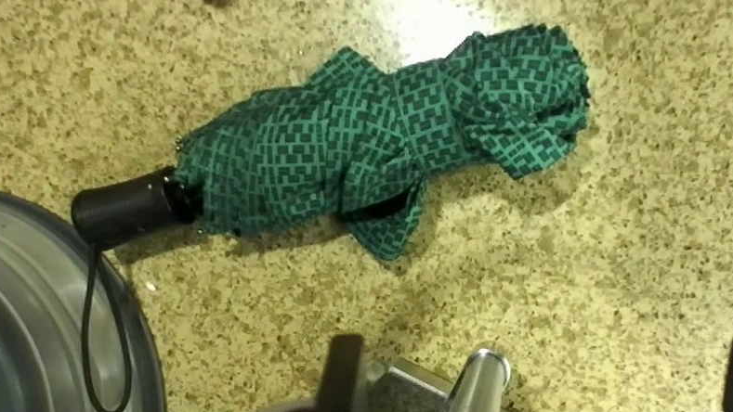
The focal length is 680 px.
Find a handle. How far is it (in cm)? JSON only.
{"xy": [127, 207], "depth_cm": 36.3}
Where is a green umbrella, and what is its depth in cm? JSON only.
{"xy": [308, 152], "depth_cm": 32.5}
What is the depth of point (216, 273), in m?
0.398
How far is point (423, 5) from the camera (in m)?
0.371
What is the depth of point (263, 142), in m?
0.327
